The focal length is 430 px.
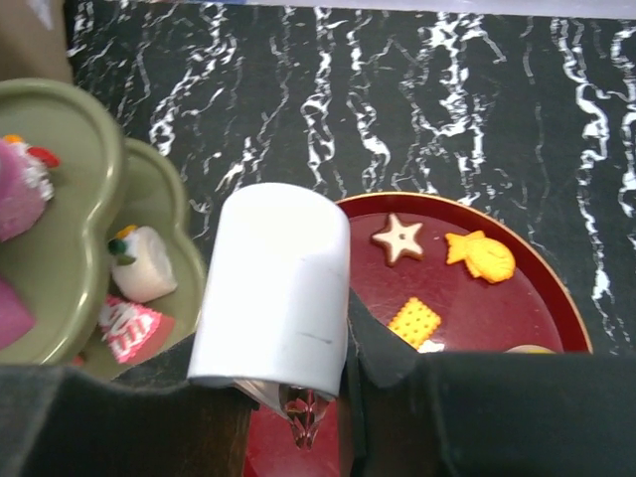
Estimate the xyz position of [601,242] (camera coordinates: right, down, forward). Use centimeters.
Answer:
(25.9, 0.4, 38.8)

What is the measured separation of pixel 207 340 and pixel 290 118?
38.8 centimetres

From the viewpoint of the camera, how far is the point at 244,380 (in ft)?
0.266

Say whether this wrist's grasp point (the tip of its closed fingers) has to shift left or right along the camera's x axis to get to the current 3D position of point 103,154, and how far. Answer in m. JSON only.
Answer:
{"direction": "left", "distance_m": 0.134}

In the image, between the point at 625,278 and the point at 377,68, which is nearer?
the point at 625,278

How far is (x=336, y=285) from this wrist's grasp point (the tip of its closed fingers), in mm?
54

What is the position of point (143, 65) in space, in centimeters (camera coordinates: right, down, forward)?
(-19.2, -19.0, 47.4)

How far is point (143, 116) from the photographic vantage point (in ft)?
1.486

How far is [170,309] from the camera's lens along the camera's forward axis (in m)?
0.377

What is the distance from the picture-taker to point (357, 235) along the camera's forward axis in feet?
1.302

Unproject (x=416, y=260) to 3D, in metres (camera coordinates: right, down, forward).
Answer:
(0.089, 0.020, 0.387)

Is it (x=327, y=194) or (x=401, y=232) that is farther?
(x=327, y=194)

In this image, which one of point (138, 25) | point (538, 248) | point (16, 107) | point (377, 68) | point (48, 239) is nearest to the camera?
point (48, 239)

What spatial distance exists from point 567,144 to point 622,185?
0.206 ft

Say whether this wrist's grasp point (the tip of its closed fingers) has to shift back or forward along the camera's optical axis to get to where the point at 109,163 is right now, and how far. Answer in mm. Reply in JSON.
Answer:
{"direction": "forward", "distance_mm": 128}

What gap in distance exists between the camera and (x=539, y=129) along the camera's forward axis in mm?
427

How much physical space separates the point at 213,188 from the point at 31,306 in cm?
20.1

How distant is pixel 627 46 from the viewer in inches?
17.86

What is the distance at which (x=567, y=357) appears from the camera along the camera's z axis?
3.4cm

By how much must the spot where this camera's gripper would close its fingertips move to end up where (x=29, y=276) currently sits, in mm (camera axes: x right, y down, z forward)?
(-170, 4, 113)

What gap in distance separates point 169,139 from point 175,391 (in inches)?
16.52

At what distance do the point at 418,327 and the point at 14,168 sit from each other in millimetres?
307

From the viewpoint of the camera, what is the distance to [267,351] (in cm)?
8.1

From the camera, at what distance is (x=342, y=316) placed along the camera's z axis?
0.097 metres

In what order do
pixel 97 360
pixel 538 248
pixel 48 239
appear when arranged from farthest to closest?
pixel 538 248 → pixel 97 360 → pixel 48 239

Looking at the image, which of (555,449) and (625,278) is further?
(625,278)
